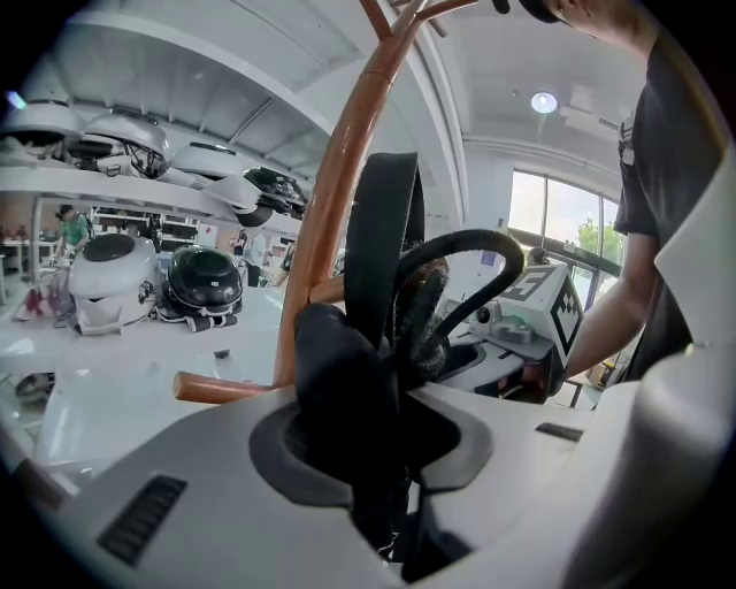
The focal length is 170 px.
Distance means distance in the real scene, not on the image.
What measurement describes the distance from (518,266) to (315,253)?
0.12 meters

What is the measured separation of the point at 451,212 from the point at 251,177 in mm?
3543

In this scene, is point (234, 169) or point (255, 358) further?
point (255, 358)

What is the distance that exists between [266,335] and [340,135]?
685mm

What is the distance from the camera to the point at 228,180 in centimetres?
31.7

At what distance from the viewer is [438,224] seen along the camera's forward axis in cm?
410.7

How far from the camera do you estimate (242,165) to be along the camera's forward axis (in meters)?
0.49

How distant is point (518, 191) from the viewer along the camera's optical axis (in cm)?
341.4

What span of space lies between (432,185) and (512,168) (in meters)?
3.13

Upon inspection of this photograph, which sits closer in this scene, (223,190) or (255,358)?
(223,190)

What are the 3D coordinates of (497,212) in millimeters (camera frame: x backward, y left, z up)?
(-3560, -3196, 2053)

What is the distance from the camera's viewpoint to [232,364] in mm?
833

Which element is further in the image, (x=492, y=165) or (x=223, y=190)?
(x=492, y=165)

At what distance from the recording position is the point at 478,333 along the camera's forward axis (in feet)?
0.56

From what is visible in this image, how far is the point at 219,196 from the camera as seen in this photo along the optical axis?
1.045ft

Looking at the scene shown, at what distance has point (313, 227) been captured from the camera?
4.53 inches

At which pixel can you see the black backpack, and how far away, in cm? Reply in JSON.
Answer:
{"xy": [344, 379], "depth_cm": 6.9}

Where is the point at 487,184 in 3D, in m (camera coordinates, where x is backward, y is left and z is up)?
(-3.522, -2.991, 2.799)
